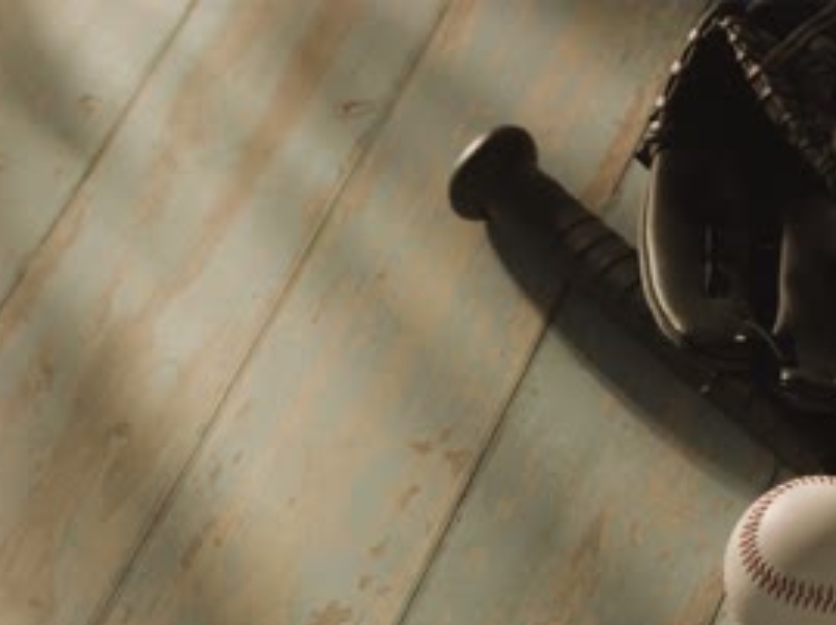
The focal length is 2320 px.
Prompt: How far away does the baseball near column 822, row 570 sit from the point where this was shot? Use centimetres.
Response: Roughly 88.2 centimeters.

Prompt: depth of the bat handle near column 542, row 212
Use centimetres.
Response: The bat handle near column 542, row 212 sits about 101.9 centimeters away.

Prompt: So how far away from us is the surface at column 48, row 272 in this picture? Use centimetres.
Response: About 107.9 centimeters from the camera.

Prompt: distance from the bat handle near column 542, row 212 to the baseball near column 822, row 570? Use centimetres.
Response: I'd say 22.2 centimeters.

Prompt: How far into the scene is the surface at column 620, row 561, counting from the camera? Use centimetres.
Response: 97.9 centimeters, roughly.

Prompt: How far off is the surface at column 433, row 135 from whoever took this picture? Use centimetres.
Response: 108.2 centimeters or so.

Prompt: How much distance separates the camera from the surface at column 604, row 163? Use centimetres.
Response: Close to 106.0 centimeters.

